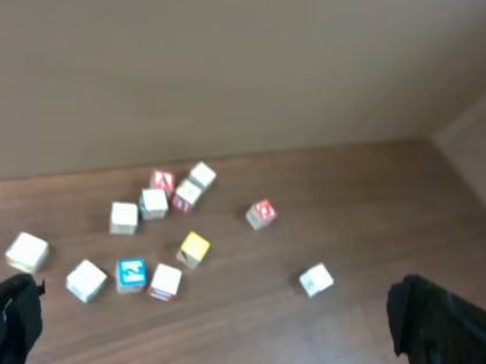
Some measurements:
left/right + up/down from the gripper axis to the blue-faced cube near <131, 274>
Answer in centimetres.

left by 10.5 centimetres, down by 23.6 centimetres

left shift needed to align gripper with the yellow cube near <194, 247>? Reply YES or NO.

YES

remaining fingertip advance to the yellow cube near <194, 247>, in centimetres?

around 31.2 centimetres

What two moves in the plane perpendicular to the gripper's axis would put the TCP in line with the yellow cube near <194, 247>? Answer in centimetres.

left by 3.5 centimetres, down by 23.9 centimetres

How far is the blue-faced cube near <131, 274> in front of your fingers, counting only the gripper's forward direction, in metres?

around 0.260 metres

